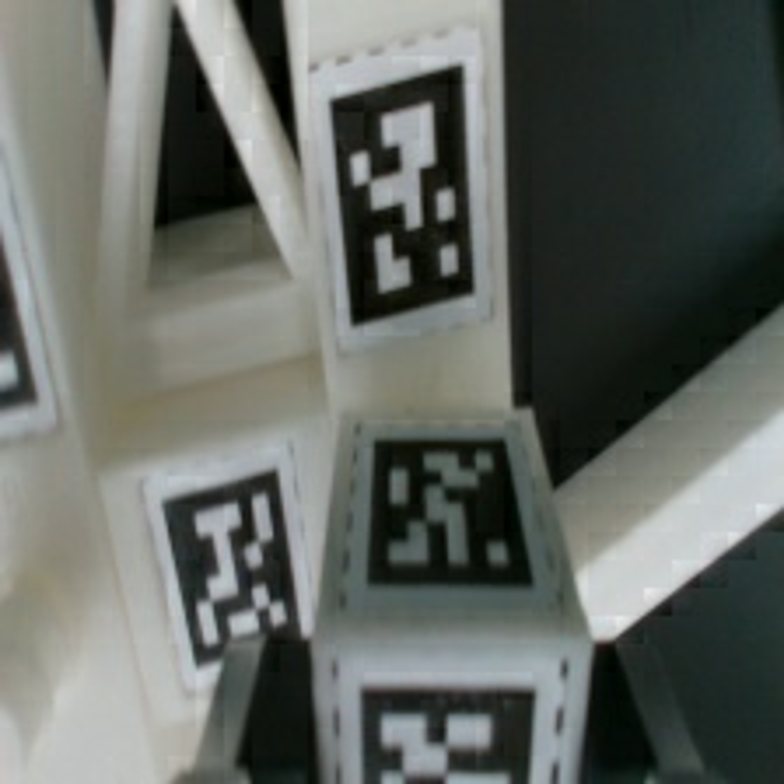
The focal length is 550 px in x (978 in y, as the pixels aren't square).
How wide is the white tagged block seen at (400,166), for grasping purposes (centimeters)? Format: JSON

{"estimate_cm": 3.2}

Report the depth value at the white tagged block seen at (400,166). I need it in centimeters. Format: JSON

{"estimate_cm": 10.8}

